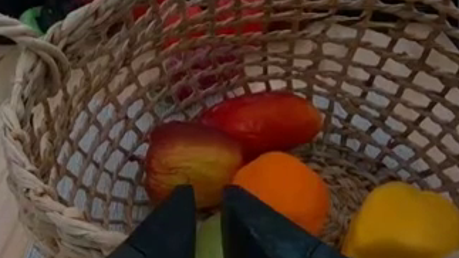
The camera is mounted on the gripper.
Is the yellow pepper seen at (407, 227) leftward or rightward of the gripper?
Right

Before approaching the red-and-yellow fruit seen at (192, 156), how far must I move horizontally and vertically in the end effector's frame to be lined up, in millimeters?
Right 2 millimeters; down 63 millimeters

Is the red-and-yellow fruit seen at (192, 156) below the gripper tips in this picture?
No

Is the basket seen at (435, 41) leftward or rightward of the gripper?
Right

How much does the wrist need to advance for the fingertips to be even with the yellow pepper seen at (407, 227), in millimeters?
155 millimeters

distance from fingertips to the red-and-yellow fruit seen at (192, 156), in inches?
7.6 inches

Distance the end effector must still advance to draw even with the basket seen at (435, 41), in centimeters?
22.3 centimeters

